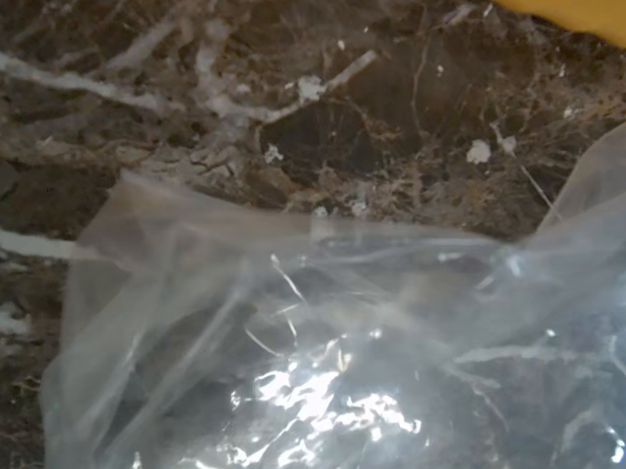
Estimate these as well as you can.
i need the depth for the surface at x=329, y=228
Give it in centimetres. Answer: Roughly 14 centimetres.
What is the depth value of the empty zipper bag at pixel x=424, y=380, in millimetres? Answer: Roughly 152 millimetres.
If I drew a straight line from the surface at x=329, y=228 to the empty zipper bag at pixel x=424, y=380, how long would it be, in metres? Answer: Roughly 0.06 metres.
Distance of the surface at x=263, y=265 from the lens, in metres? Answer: Roughly 0.13 metres.
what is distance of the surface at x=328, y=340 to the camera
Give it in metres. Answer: Roughly 0.14 metres.
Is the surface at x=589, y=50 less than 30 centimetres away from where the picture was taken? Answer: Yes.
